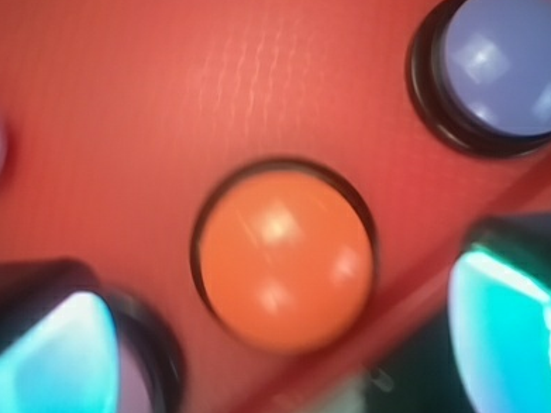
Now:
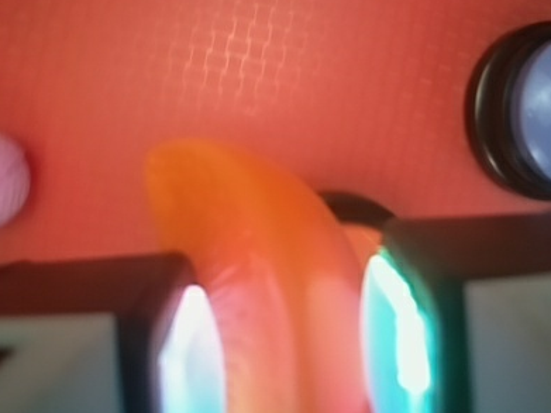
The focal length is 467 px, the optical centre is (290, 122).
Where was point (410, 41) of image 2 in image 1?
[349, 16]
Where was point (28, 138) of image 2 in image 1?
[13, 116]
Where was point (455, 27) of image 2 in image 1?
[392, 1]
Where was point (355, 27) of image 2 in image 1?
[297, 7]
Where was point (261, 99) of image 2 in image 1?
[213, 73]
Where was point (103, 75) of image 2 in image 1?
[77, 59]
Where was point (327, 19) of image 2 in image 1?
[271, 1]
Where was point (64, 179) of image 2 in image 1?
[40, 151]
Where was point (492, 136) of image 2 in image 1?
[430, 92]
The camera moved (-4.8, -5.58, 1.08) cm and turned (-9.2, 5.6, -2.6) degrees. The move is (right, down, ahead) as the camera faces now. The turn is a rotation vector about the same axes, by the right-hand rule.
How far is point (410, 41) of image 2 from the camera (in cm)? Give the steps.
Match in image 1: (349, 16)
Lens distortion: small
Corrected for the turn = (349, 16) rotated by (9.2, -5.6, 2.6) degrees = (311, -63)
Shift in y = -63 - 41 = -104 px
Pixels from centre = -63 - 122 = -185 px
Depth = (focal length × move down - pixels from centre × move ahead) / shift = (467 × (-5.58) - (-185) × 1.08) / (-104) = (-2605.86 - (-199.8)) / (-104) = -2406.06 / (-104) = 23.1 cm
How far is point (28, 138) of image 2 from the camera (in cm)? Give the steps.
Match in image 1: (13, 116)
Lens distortion: too large to triangulate
Estimated depth ≈ 21.3 cm
